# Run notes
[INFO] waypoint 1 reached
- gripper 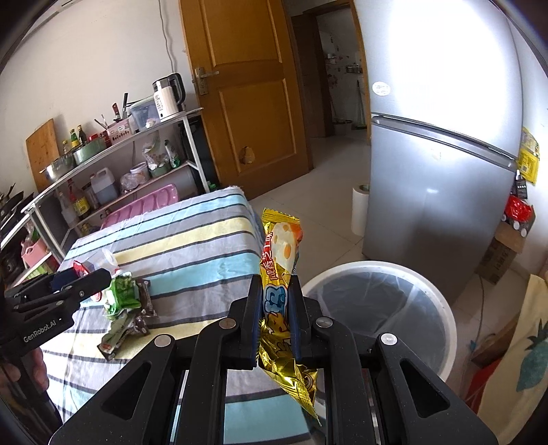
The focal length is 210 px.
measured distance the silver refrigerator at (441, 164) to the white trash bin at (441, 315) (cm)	42
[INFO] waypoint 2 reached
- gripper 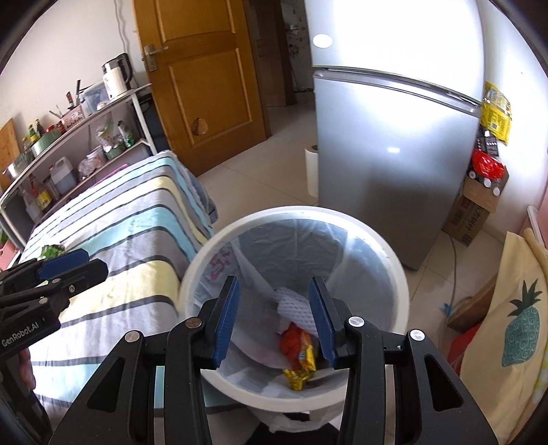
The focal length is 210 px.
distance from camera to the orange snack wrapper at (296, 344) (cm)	29
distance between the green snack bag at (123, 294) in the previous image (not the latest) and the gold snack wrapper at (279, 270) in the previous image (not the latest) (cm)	26
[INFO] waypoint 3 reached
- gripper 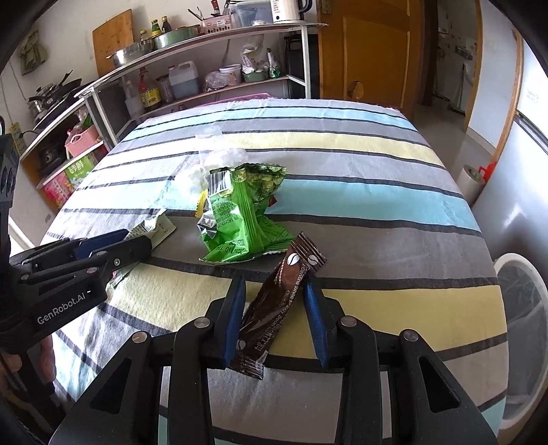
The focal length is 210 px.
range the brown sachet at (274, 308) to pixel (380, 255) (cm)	8
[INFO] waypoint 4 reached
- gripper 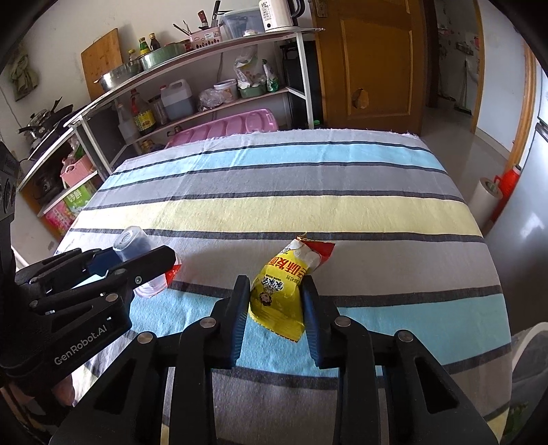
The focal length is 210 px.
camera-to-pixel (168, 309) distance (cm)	14
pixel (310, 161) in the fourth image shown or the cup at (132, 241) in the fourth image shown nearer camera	cup at (132, 241) in the fourth image shown
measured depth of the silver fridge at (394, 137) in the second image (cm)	44
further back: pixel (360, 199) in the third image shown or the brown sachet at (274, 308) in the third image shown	pixel (360, 199) in the third image shown
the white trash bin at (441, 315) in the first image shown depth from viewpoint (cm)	20
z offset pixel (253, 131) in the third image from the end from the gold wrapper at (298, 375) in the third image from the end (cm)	128
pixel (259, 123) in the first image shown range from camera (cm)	130
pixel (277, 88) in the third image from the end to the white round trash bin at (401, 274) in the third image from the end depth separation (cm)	220
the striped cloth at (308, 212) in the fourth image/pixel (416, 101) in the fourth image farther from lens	pixel (416, 101) in the fourth image
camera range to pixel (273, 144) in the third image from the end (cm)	158
